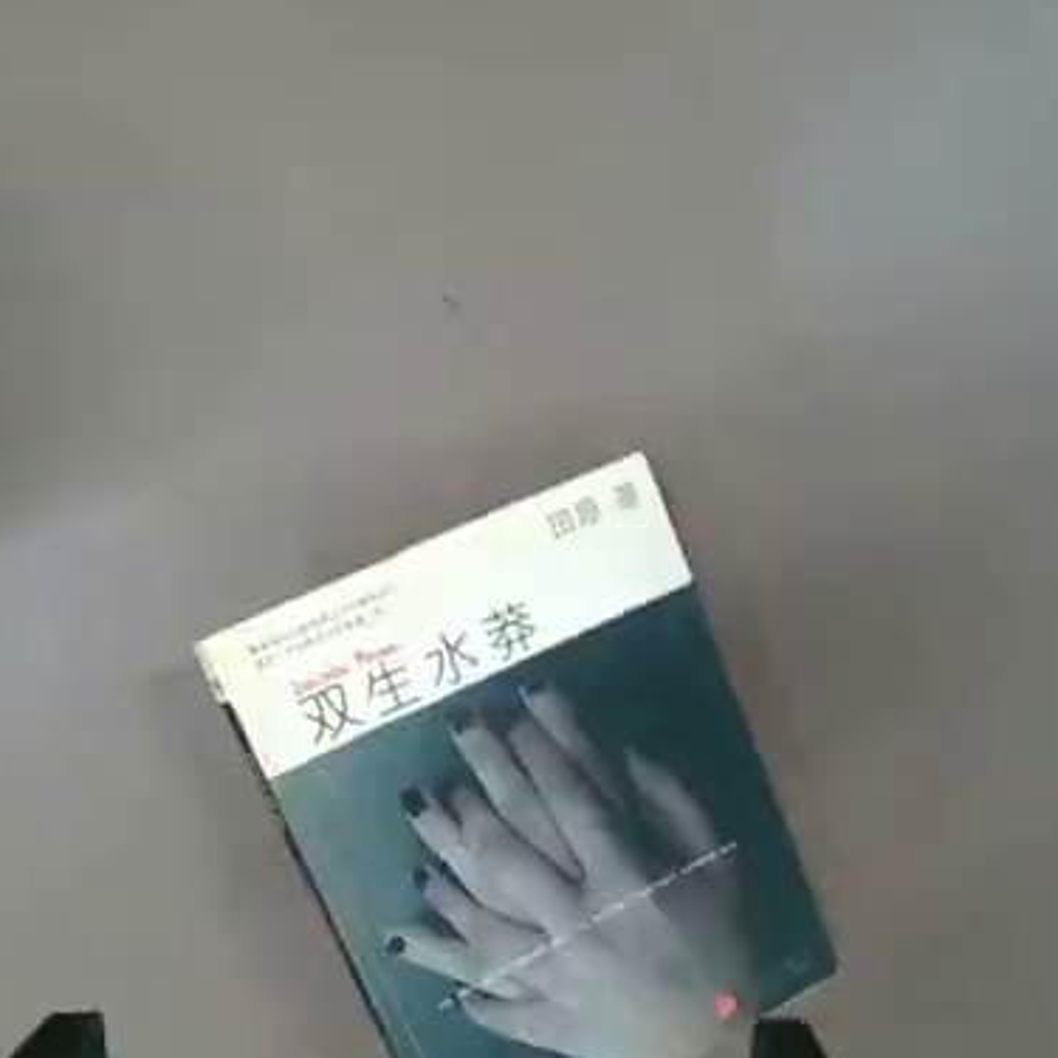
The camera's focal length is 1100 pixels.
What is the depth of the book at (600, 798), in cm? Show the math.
True size ≈ 16.3 cm
Edges: (329, 922), (748, 731)
Apparent size = √((748 − 329)² + (922 − 731)²) = 460 px
Depth = focal length × true size / apparent size = 1100 × 16.3 / 460 = 39.0 cm
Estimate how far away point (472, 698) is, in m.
0.371
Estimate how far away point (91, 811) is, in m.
0.381
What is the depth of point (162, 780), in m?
0.384
